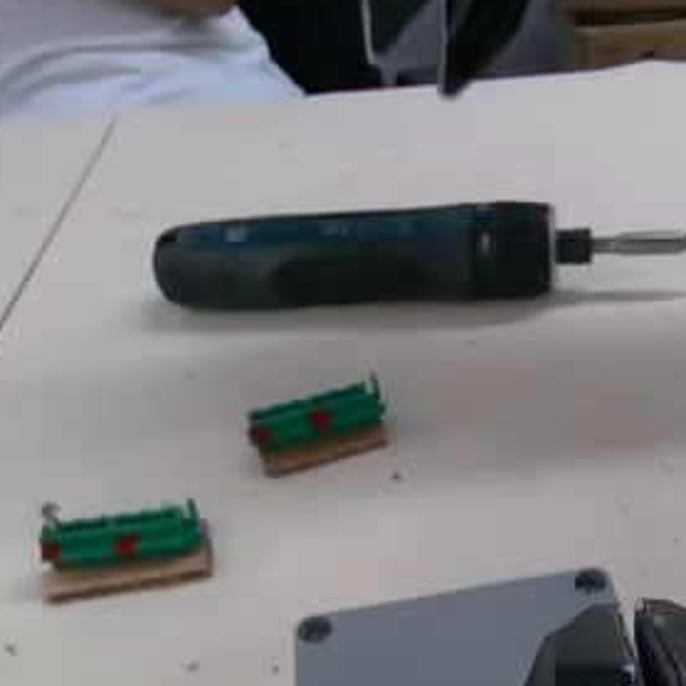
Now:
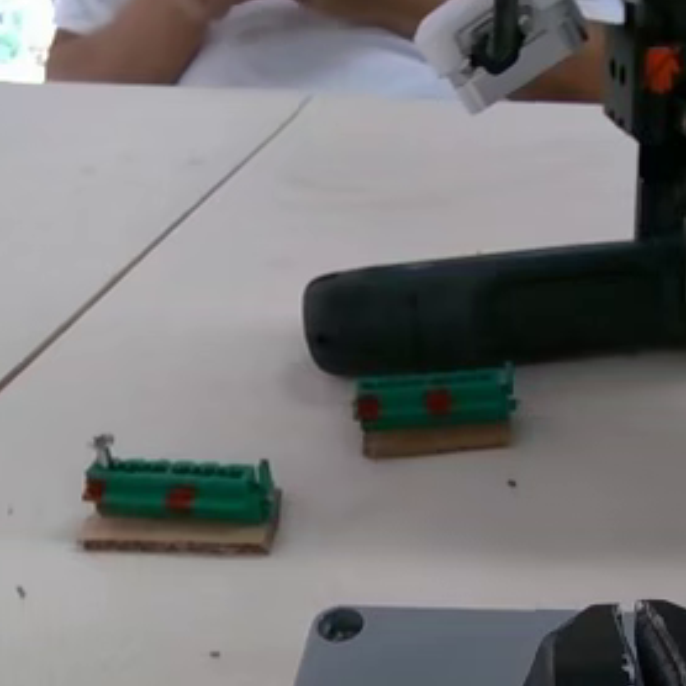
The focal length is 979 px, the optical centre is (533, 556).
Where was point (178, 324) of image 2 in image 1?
[65, 381]
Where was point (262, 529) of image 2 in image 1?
[201, 556]
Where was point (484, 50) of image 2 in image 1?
moved
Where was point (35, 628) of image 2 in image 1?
[36, 676]
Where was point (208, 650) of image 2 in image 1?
[186, 664]
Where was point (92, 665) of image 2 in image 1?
out of view
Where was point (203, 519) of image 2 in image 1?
[149, 558]
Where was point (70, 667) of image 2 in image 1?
out of view
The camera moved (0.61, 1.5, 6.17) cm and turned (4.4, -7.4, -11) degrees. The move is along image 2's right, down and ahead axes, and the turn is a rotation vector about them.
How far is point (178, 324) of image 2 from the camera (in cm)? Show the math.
In image 1: (65, 381)
Lens distortion: small
With the camera's turn undone = (65, 381) rotated by (-4.4, 7.4, 11) degrees = (248, 395)
Shift in y = 395 - 324 = 71 px
Pixels from centre = 395 - 556 = -161 px
Depth = (focal length × move down - pixels from centre × move ahead) / shift = (979 × 1.5 - (-161) × 6.17) / 71 = (1468.5 - (-993.37)) / 71 = 2461.87 / 71 = 34.7 cm
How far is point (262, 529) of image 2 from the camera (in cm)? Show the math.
In image 1: (201, 556)
Lens distortion: small
With the camera's turn undone = (201, 556) rotated by (-4.4, 7.4, 11) degrees = (335, 580)
Shift in x = 335 - 262 = 73 px
Pixels from centre = 335 - 533 = -198 px
Depth = (focal length × move right - pixels from centre × move ahead) / shift = (979 × 0.61 - (-198) × 6.17) / 73 = (597.19 - (-1221.66)) / 73 = 1818.85 / 73 = 24.9 cm
